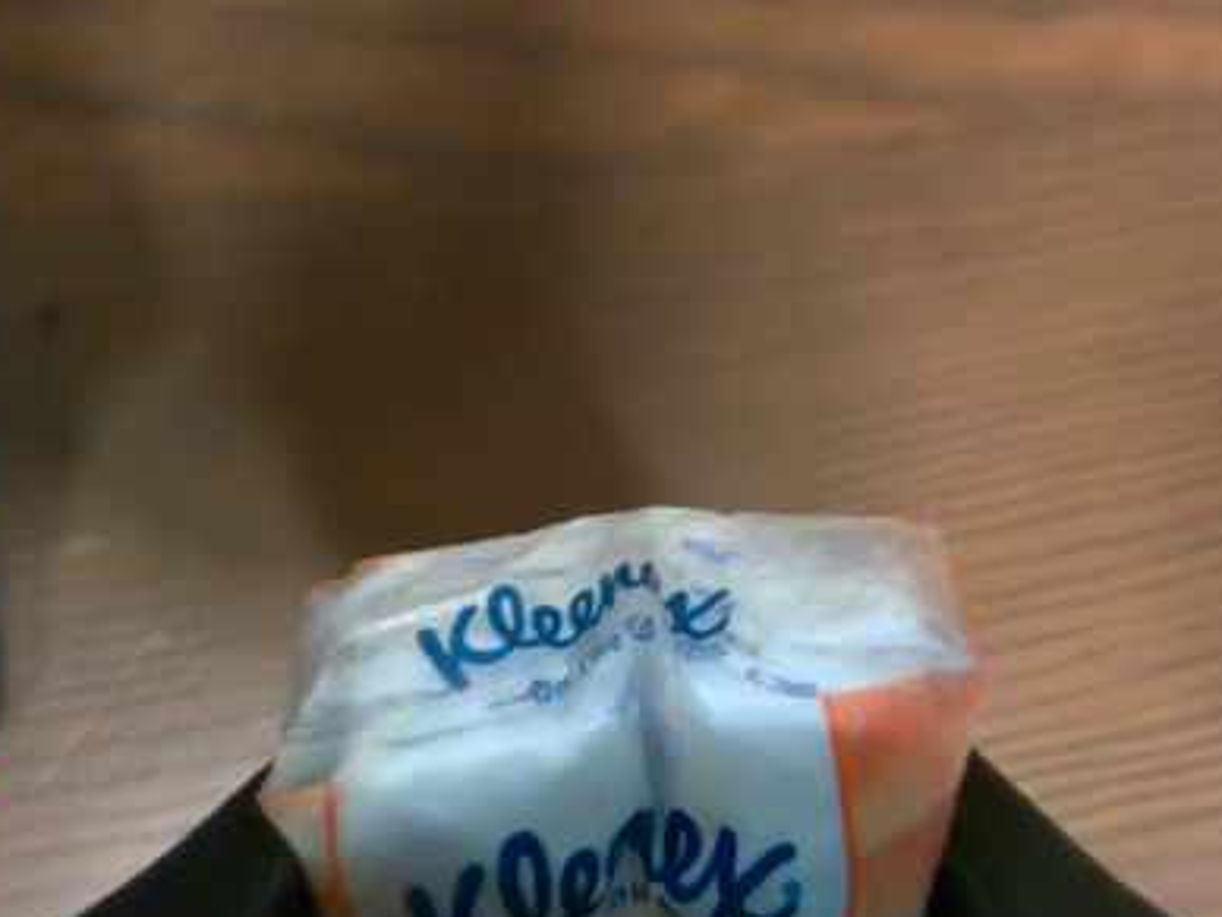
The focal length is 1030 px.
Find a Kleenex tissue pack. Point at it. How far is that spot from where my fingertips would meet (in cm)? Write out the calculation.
Where the fingertips would meet: at (611, 729), depth: about 9.5 cm
Kleenex tissue pack: at (625, 729), depth: about 6.3 cm
Ahead = object depth - fingertip depth = 6.3 - 9.5 = -3.2 cm
Right of the fingertips: about 0.1 cm
Down from the fingertips: about -1.1 cm
Total distance = sqrt(ahead^2 + right^2 + down^2) = sqrt((-3.2)^2 + 0.1^2 + (-1.1)^2) = 3.4 cm
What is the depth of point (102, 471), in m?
0.156
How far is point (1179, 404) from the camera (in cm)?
20.0
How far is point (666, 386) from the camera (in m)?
0.178
